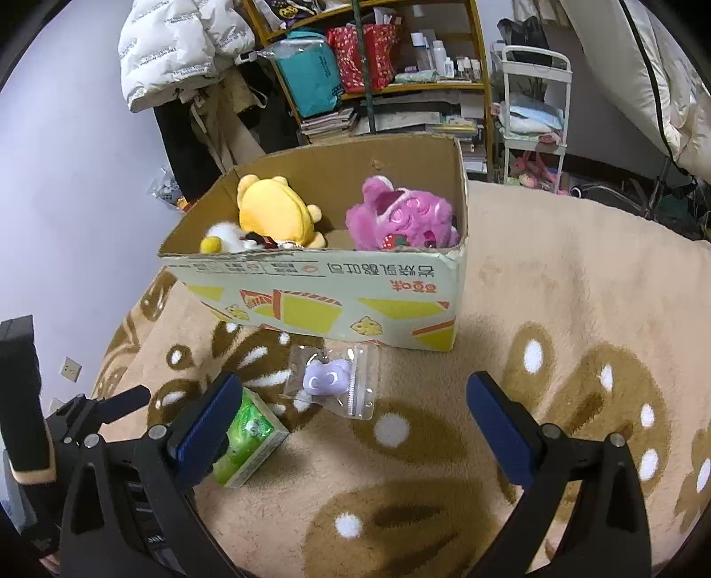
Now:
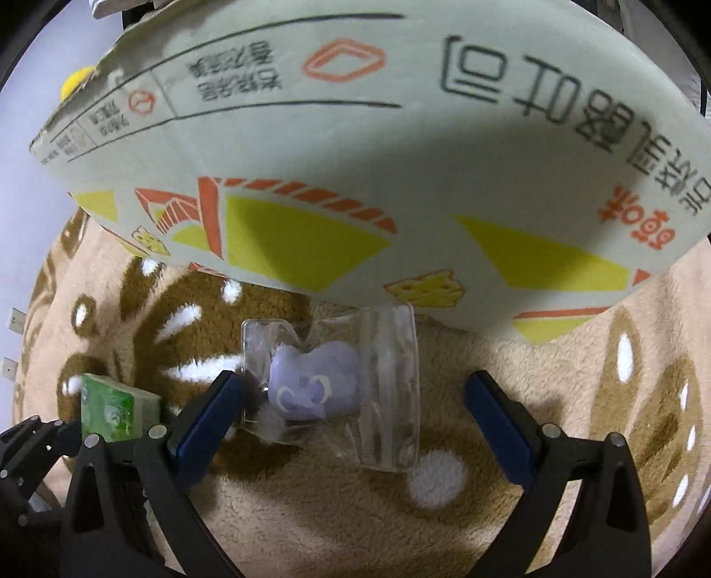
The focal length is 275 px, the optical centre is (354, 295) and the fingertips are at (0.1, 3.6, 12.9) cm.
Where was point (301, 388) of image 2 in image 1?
[322, 377]
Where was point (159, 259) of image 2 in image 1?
[239, 322]
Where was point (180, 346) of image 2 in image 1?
[254, 369]
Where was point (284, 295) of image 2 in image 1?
[311, 337]
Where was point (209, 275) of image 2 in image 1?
[271, 330]
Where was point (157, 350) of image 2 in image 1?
[239, 372]
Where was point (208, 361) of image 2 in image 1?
[272, 374]
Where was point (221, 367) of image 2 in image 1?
[279, 377]
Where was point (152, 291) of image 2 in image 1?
[234, 341]
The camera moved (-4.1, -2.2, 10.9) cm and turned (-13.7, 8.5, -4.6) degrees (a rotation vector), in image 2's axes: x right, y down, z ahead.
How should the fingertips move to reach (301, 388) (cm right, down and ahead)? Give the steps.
In image 1: (322, 377)
Lens distortion: small
Corrected for the turn = (322, 377) rotated by (13.7, -8.5, 4.6) degrees = (278, 306)
Disparity in y = 306 - 388 = -82 px
Pixels from centre = 306 - 295 = 11 px
Depth = (focal length * move down - pixels from centre * move ahead) / disparity = (275 * (-2.2) - 11 * 10.9) / (-82) = (-605 - 119.9) / (-82) = -724.9 / (-82) = 8.8 cm
Right of the camera = (x - centre x) * depth / focal length = (301 - 354) * 8.8 / 275 = -1.7 cm
Down from the camera = (y - centre y) * depth / focal length = (388 - 295) * 8.8 / 275 = 3.0 cm
From the fingertips = (right, down, depth) - fingertips = (-1.7, 3.0, 8.8) - (0.1, 3.6, 12.9) = (-1.8, -0.6, -4.1) cm
Between the fingers? maybe
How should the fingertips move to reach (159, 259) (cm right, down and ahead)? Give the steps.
In image 1: (239, 322)
Lens distortion: too large to triangulate
Depth ≈ 12.1 cm
Right of the camera ≈ -10.6 cm
Down from the camera ≈ -2.0 cm
From the fingertips = (right, down, depth) - fingertips = (-10.6, -2.0, 12.1) - (0.1, 3.6, 12.9) = (-10.7, -5.6, -0.8) cm
Between the fingers? no
